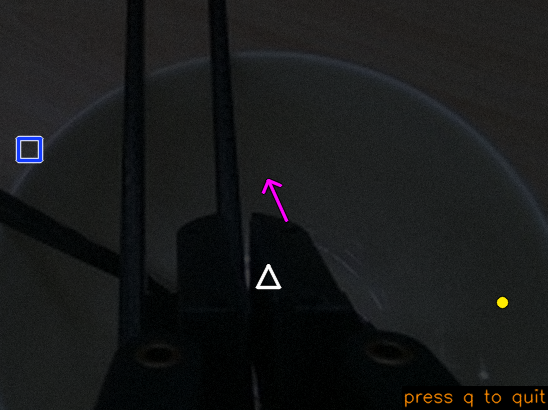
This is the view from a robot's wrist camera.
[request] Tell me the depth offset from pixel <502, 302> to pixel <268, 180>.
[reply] approx. 0.037 m
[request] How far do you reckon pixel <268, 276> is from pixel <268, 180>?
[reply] approx. 0.089 m
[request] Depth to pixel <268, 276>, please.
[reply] approx. 0.085 m
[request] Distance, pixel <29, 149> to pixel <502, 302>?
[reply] approx. 0.175 m
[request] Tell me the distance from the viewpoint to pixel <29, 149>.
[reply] approx. 0.216 m
